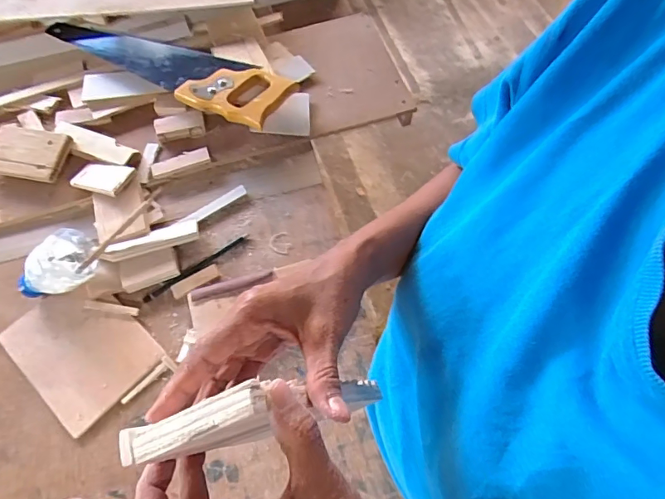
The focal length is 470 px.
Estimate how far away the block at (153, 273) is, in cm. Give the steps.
Edge pixels: (119, 278), (178, 261)
Real size across the line of sight ≈ 7.7 cm
Apparent size = √((178 − 119)² + (278 − 261)²) = 61 px
Distance = focal length × real size / apparent size = 470 × 7.7 / 61 = 59.3 cm
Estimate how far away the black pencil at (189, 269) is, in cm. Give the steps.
Edge pixels: (142, 300), (247, 236)
Real size across the line of sight ≈ 15.5 cm
Apparent size = √((247 − 142)² + (300 − 236)²) = 123 px
Distance = focal length × real size / apparent size = 470 × 15.5 / 123 = 59.2 cm
